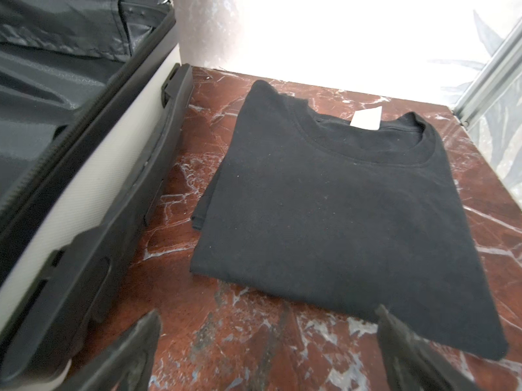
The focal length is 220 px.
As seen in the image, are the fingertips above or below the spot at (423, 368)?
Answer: above
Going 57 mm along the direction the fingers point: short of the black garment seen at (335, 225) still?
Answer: yes
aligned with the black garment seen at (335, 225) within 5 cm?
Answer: no
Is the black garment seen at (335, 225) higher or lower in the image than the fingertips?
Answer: higher
